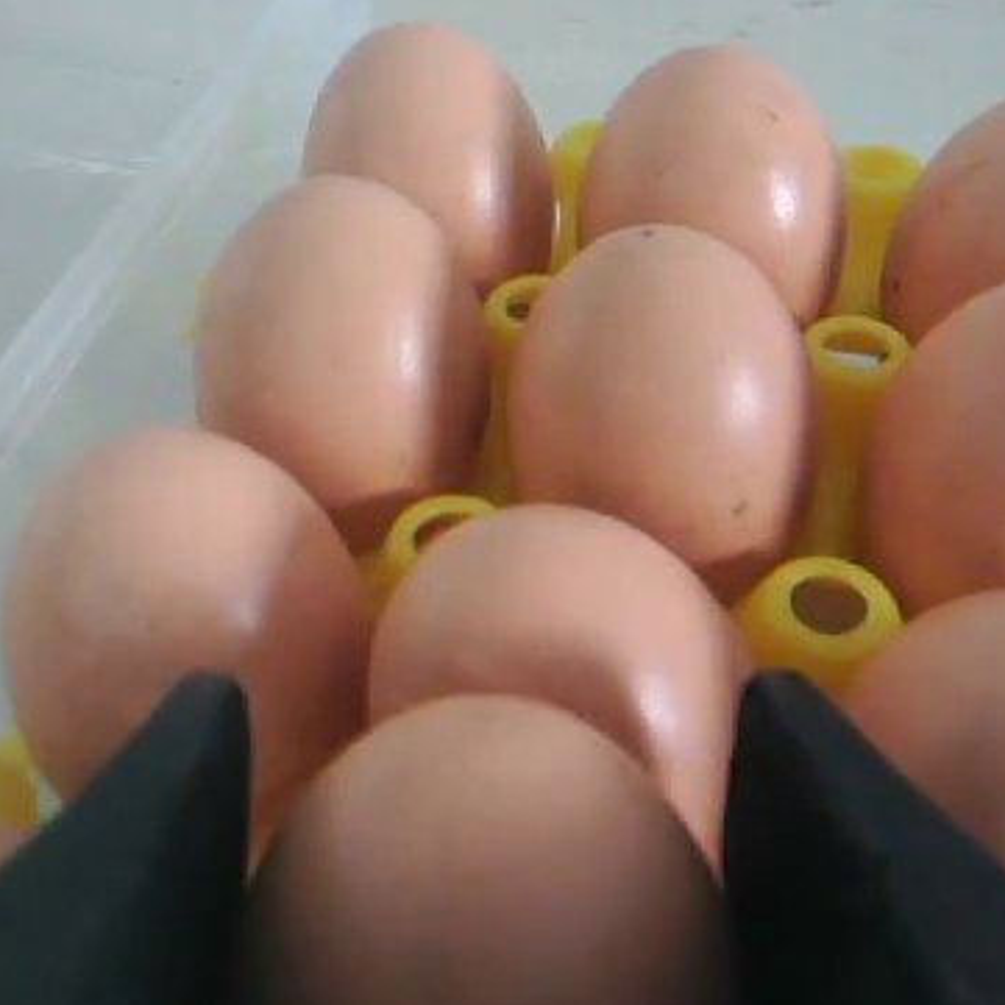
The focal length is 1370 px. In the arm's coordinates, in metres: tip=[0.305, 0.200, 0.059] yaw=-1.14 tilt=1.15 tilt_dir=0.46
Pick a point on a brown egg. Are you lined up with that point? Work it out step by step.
Brown egg: at (483, 939)
Spot straight below the gripper: (496, 769)
Error right in the picture ~ -0.001 m
Error up in the picture ~ -0.023 m
Picture right, in the arm's axes = (cos(yaw), sin(yaw)) = (cos(-1.14), sin(-1.14)) = (0.418, -0.909)
Picture up, in the arm's axes = (-sin(yaw), cos(yaw)) = (0.909, 0.418)
Move = error right * picture right + error up * picture up = -0.001 * (0.418, -0.909) + (-0.023) * (0.909, 0.418) = (-0.021, -0.009) m
New position = tip + move = (0.305, 0.200) + (-0.021, -0.009) = (0.284, 0.191) m
Distance to move = sqrt((-0.021)**2 + (-0.009)**2) = 0.023 m
Lined up (within 0.02 m)? 0.023 >= 0.02, so no
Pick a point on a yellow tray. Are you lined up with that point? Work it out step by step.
Yellow tray: at (831, 611)
Spot straight below the gripper: (496, 769)
Error right in the picture ~ 0.041 m
Error up in the picture ~ 0.042 m
Picture right, in the arm's axes = (cos(yaw), sin(yaw)) = (cos(-1.14), sin(-1.14)) = (0.418, -0.909)
Picture up, in the arm's axes = (-sin(yaw), cos(yaw)) = (0.909, 0.418)
Move = error right * picture right + error up * picture up = 0.041 * (0.418, -0.909) + 0.042 * (0.909, 0.418) = (0.055, -0.020) m
New position = tip + move = (0.305, 0.200) + (0.055, -0.020) = (0.360, 0.180) m
Distance to move = sqrt(0.055**2 + (-0.020)**2) = 0.059 m
Lined up (within 0.02 m)? 0.059 >= 0.02, so no
